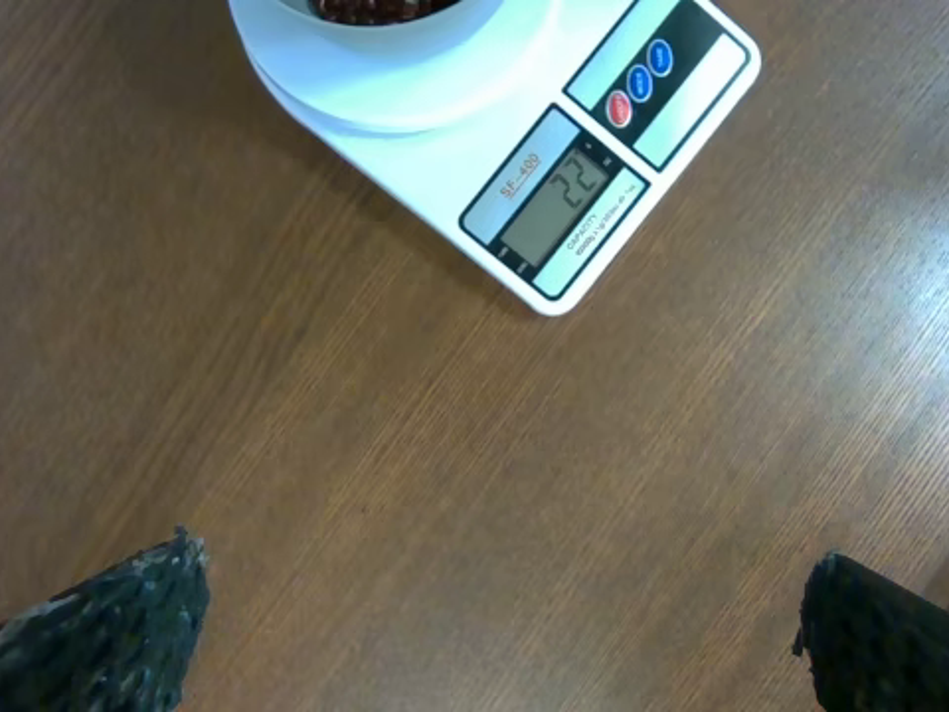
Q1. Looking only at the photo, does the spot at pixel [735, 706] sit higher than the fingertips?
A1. No.

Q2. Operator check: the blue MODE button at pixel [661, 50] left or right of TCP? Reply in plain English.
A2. From what I can see, right.

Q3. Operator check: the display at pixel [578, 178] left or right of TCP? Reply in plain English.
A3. From what I can see, right.

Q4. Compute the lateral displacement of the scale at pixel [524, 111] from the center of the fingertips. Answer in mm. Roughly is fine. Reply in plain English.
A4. Best guess: 5 millimetres to the right.

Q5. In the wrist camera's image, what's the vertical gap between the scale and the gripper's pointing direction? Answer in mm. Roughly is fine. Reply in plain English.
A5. Shift 46 millimetres up to line up.

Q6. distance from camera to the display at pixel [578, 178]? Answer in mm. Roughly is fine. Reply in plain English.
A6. I'd say 279 millimetres.

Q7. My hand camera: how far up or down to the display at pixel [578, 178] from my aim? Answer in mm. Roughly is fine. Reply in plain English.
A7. Target offset 19 millimetres up.

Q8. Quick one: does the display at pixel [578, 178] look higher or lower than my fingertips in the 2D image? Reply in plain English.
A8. In the 2D image, the display at pixel [578, 178] appears higher than the fingertips.

